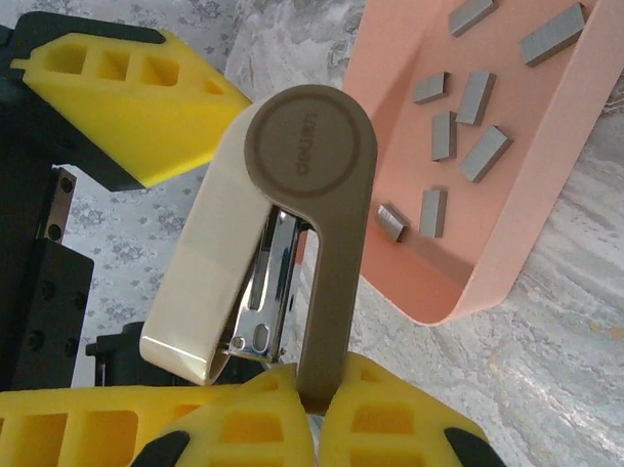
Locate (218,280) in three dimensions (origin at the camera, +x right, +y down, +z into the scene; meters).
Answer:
(-0.021, 0.010, 0.088)

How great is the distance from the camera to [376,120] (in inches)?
9.98

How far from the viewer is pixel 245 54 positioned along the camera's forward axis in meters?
0.517

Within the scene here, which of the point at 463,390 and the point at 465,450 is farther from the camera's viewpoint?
the point at 463,390

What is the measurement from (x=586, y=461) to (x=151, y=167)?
20.0 centimetres

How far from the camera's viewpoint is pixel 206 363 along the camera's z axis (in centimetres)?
8.7

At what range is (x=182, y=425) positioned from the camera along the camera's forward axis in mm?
66

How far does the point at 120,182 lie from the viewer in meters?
0.150

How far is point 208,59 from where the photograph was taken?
0.631 metres

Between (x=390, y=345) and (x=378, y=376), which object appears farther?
(x=390, y=345)

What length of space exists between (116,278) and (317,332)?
2.270ft

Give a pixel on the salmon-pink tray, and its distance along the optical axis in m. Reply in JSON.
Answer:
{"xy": [555, 181], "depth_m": 0.161}

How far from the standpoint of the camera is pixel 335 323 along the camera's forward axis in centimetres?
7.4

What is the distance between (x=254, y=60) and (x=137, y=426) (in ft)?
1.573

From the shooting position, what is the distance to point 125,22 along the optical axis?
561 mm

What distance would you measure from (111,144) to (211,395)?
0.295 feet

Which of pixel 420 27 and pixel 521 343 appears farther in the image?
pixel 420 27

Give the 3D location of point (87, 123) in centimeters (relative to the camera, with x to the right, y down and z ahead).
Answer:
(-6.7, -3.3, 11.8)
